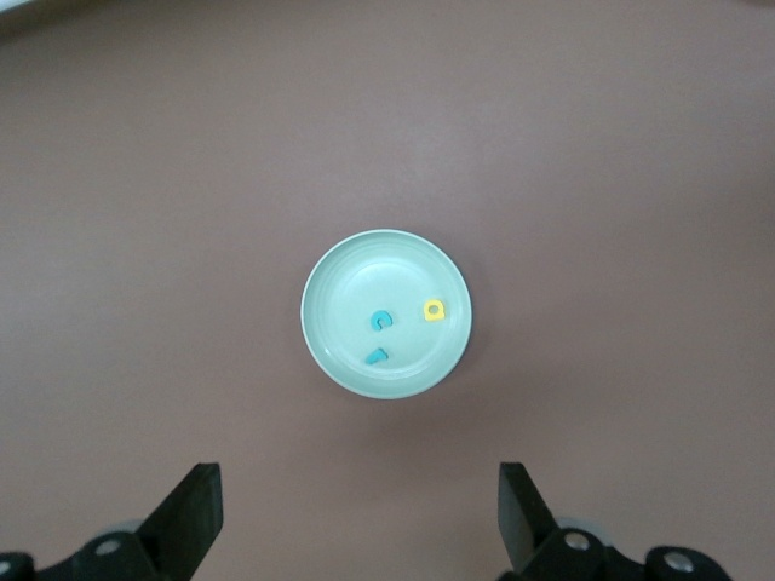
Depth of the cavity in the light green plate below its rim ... 0.019 m
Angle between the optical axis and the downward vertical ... 8°
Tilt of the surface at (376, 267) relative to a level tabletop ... 3°
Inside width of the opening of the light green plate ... 0.185 m
